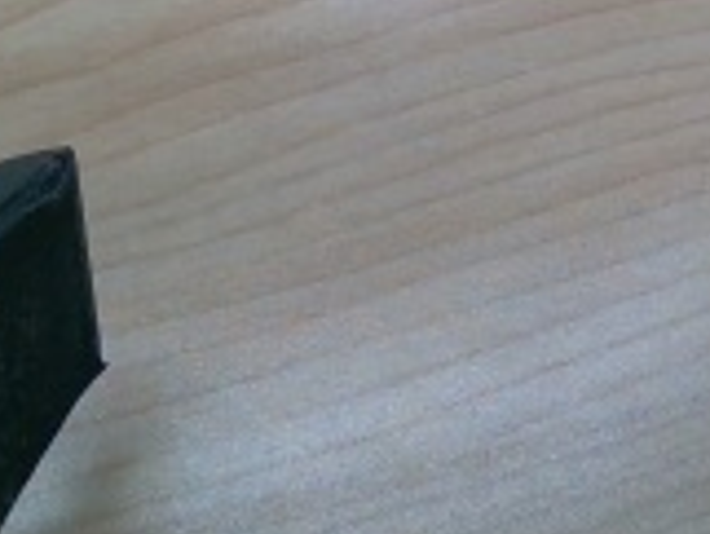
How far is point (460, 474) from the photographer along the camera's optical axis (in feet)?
0.359

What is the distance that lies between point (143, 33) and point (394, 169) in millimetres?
42

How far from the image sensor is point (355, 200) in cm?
12.6

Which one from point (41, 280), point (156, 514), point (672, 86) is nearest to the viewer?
point (41, 280)

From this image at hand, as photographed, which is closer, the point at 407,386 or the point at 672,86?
the point at 407,386

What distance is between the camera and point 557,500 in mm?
108

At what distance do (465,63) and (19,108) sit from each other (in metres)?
0.062

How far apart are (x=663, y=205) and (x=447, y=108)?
0.033 m

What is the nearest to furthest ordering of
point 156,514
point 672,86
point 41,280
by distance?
point 41,280
point 156,514
point 672,86

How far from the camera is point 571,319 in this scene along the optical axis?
119 millimetres

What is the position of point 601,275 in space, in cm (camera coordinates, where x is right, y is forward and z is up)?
(3.2, 12.2, -0.1)

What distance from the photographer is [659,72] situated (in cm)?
13.8

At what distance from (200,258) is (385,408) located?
0.030 meters

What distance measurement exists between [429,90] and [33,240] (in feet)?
0.229

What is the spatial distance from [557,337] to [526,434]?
0.043 ft

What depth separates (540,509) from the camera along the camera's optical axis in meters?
0.108

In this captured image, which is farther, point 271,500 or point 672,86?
point 672,86

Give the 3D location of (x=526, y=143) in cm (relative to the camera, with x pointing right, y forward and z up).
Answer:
(2.4, 13.1, 1.7)

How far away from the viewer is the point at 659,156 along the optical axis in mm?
131

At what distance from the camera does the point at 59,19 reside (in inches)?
5.48

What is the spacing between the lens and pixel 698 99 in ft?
0.447

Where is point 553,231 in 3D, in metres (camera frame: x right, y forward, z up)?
(0.026, 0.125, 0.005)
